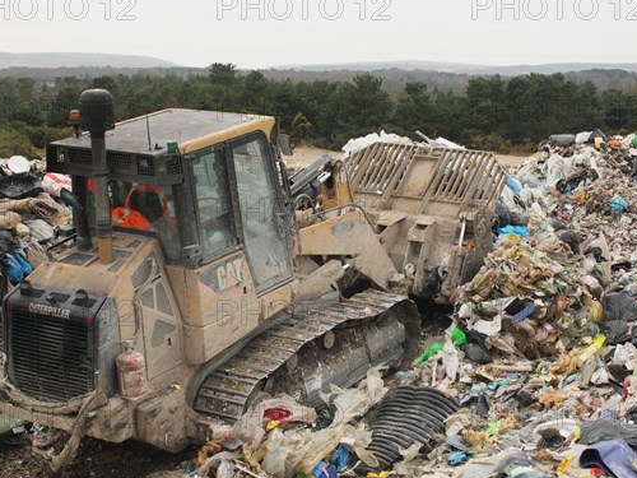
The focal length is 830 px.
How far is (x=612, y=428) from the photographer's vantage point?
501 cm

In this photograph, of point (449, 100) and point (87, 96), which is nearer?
point (87, 96)

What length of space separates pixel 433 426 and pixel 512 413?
684 millimetres

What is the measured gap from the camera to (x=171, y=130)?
5857mm

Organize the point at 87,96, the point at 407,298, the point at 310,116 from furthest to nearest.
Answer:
1. the point at 310,116
2. the point at 407,298
3. the point at 87,96

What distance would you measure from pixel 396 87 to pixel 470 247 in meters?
51.6

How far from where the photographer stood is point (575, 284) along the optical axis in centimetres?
810

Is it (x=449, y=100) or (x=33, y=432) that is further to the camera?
(x=449, y=100)

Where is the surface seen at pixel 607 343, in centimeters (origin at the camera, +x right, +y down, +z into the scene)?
(266, 96, 759)

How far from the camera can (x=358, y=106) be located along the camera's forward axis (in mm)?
32916

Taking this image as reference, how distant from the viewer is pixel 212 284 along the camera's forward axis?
5637 millimetres

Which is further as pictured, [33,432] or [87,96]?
[33,432]

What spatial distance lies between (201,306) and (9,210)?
4.84 metres

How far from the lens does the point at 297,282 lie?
650 centimetres

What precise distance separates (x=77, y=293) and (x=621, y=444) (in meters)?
3.36

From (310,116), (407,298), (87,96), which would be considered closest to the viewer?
(87,96)

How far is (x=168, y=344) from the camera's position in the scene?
554cm

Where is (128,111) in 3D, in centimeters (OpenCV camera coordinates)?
(-598, -400, 2635)

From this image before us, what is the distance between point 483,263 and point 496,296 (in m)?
1.06

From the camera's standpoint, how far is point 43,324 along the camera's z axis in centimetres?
531

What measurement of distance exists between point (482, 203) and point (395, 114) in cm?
2429

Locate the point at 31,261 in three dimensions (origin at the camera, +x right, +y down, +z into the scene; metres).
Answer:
(-2.77, 0.22, 8.10)

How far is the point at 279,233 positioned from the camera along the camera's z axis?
6292mm
